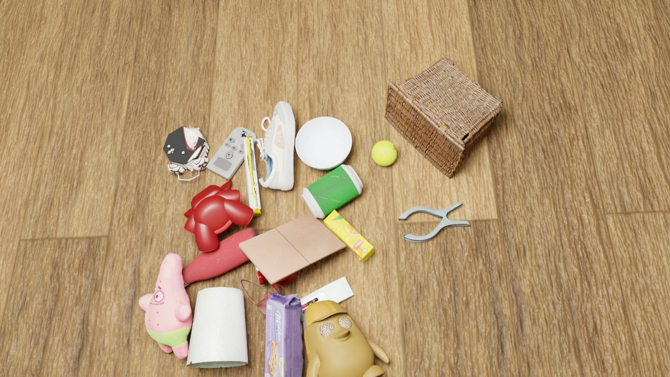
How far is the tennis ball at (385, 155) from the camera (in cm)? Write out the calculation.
Endpoints: (371, 153), (397, 153)
Real size: about 6.8 cm
Apparent size = 397 - 371 = 26 px
Focal length: about 480 px
Depth = focal length * real size / apparent size = 480 * 6.8 / 26 = 125.5 cm
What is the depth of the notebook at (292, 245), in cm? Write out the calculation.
Endpoints: (254, 264), (328, 228)
Real size: about 19.4 cm
Apparent size = sqrt((328 - 254)^2 + (264 - 228)^2) = 82 px
Depth = focal length * real size / apparent size = 480 * 19.4 / 82 = 113.6 cm
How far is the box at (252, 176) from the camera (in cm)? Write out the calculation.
Endpoints: (248, 136), (255, 216)
Real size: about 20.7 cm
Apparent size = sqrt((255 - 248)^2 + (216 - 136)^2) = 80 px
Depth = focal length * real size / apparent size = 480 * 20.7 / 80 = 124.2 cm
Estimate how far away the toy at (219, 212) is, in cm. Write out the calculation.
Endpoints: (185, 230), (239, 191)
Real size: about 16.5 cm
Apparent size = sqrt((239 - 185)^2 + (230 - 191)^2) = 67 px
Depth = focal length * real size / apparent size = 480 * 16.5 / 67 = 118.2 cm
